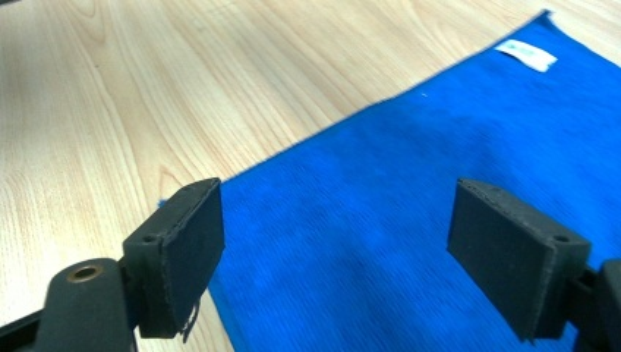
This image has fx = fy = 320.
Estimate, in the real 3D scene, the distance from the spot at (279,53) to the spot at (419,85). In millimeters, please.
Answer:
103 mm
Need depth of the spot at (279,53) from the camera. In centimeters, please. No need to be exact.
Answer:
23 cm
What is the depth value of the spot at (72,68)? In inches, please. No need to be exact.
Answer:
9 in
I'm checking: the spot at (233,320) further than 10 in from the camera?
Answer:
no
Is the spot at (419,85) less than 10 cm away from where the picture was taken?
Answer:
no
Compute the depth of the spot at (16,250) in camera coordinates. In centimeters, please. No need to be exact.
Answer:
16 cm
